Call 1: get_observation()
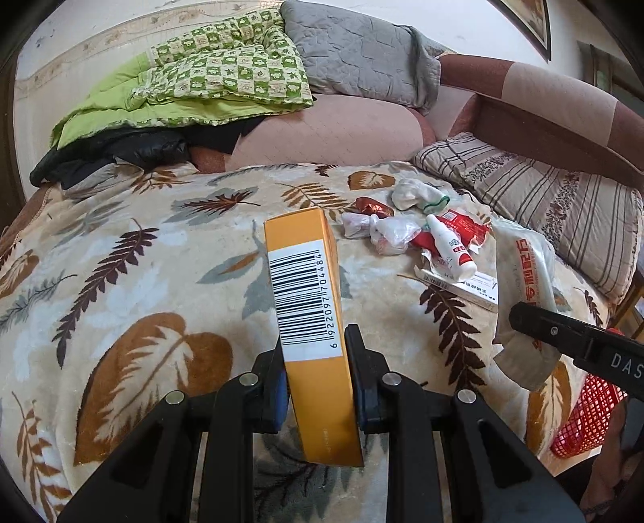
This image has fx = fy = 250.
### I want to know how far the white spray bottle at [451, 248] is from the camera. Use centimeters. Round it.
Around 25 cm

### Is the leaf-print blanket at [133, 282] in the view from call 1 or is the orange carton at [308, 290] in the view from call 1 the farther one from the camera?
The leaf-print blanket

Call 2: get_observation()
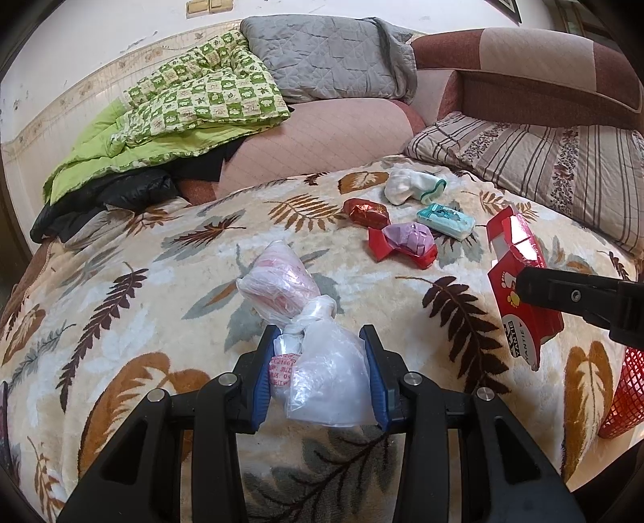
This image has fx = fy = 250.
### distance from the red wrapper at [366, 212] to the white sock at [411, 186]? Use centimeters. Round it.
Around 12 cm

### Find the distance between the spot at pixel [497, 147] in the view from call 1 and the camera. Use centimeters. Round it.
Around 66 cm

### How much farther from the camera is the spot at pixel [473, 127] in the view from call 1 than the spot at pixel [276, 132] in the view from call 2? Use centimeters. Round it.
16 cm

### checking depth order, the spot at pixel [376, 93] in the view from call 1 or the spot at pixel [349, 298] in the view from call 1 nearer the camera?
The spot at pixel [349, 298] in the view from call 1

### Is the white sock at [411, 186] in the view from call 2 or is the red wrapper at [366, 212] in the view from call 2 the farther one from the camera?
The white sock

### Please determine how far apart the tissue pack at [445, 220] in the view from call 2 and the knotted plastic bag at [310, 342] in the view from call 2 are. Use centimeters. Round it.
Around 28 cm

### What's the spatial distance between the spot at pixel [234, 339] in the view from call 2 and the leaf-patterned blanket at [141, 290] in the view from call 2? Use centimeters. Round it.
Around 17 cm

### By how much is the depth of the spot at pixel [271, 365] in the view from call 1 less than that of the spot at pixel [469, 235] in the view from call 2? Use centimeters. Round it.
21 cm

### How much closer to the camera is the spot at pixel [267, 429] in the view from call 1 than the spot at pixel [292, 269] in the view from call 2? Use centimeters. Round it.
6 cm

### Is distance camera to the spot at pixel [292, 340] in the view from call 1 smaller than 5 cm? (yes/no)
No

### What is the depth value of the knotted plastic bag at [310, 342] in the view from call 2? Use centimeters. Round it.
Around 9 cm

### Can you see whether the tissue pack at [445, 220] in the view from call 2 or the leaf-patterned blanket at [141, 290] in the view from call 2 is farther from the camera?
The tissue pack

